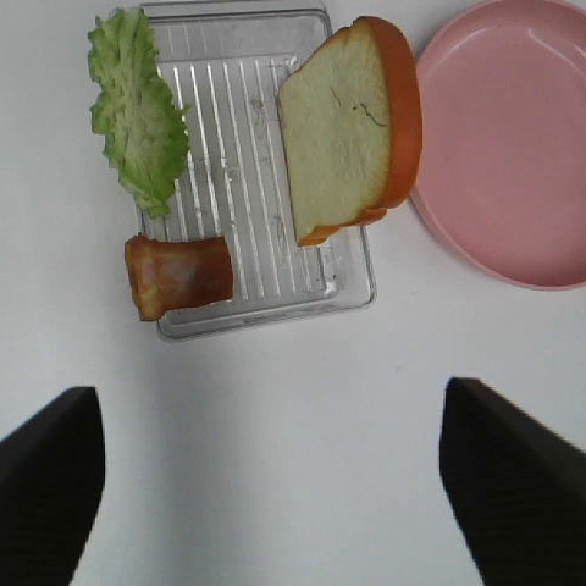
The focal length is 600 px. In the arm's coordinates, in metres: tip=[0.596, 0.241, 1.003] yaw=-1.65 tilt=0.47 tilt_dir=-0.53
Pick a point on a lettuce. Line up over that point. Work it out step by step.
Lettuce: at (133, 110)
Where the gripper would land: (168, 340)
Offset right in the picture ≈ -0.025 m
Offset up in the picture ≈ 0.132 m
Picture right, in the arm's axes = (cos(yaw), sin(yaw)) = (cos(-1.65), sin(-1.65)) = (-0.079, -0.997)
Picture up, in the arm's axes = (-sin(yaw), cos(yaw)) = (0.997, -0.079)
Move = offset right × picture right + offset up × picture up = -0.025 × (-0.079, -0.997) + 0.132 × (0.997, -0.079) = (0.134, 0.014) m
Target = tip + move = (0.596, 0.241) + (0.134, 0.014) = (0.730, 0.255) m
Distance to move = √(0.134² + 0.014²) = 0.135 m
Lined up already (within 0.02 m)? 0.135 ≥ 0.02, so no
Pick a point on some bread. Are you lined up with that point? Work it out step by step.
Bread: at (350, 104)
Where the gripper would land: (168, 340)
Offset right in the picture ≈ 0.084 m
Offset up in the picture ≈ 0.127 m
Picture right, in the arm's axes = (cos(yaw), sin(yaw)) = (cos(-1.65), sin(-1.65)) = (-0.079, -0.997)
Picture up, in the arm's axes = (-sin(yaw), cos(yaw)) = (0.997, -0.079)
Move = offset right × picture right + offset up × picture up = 0.084 × (-0.079, -0.997) + 0.127 × (0.997, -0.079) = (0.120, -0.094) m
Target = tip + move = (0.596, 0.241) + (0.120, -0.094) = (0.716, 0.147) m
Distance to move = √(0.120² + (-0.094)²) = 0.152 m
Lined up (within 0.02 m)? 0.152 ≥ 0.02, so no
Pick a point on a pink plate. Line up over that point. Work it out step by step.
Pink plate: at (541, 177)
Where the gripper would land: (168, 340)
Offset right in the picture ≈ 0.271 m
Offset up in the picture ≈ 0.119 m
Picture right, in the arm's axes = (cos(yaw), sin(yaw)) = (cos(-1.65), sin(-1.65)) = (-0.079, -0.997)
Picture up, in the arm's axes = (-sin(yaw), cos(yaw)) = (0.997, -0.079)
Move = offset right × picture right + offset up × picture up = 0.271 × (-0.079, -0.997) + 0.119 × (0.997, -0.079) = (0.097, -0.280) m
Target = tip + move = (0.596, 0.241) + (0.097, -0.280) = (0.693, -0.039) m
Distance to move = √(0.097² + (-0.280)²) = 0.296 m
Lined up already (within 0.02 m)? 0.296 ≥ 0.02, so no
